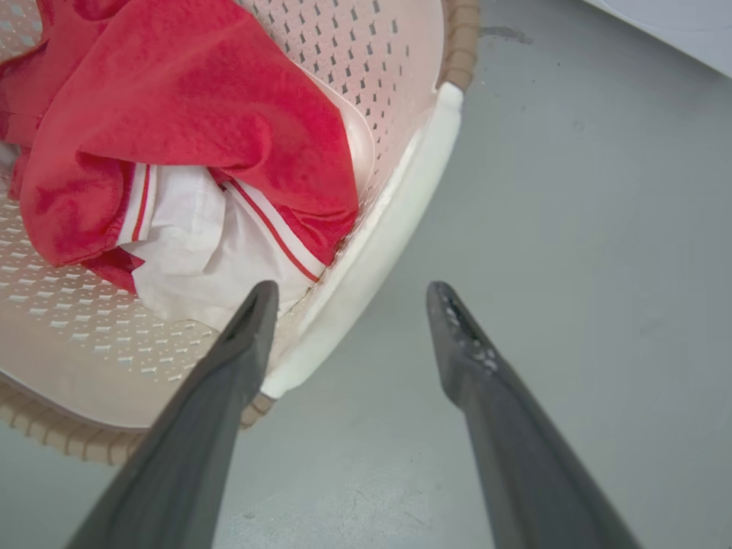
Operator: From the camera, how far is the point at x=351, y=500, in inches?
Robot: 12.0 in
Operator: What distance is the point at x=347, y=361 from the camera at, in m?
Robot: 0.307 m
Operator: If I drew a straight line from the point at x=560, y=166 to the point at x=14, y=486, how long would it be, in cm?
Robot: 48.8 cm
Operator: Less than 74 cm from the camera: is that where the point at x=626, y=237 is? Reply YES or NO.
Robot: YES
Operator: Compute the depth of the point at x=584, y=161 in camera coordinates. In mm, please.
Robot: 315 mm
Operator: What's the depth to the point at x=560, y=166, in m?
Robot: 0.314 m
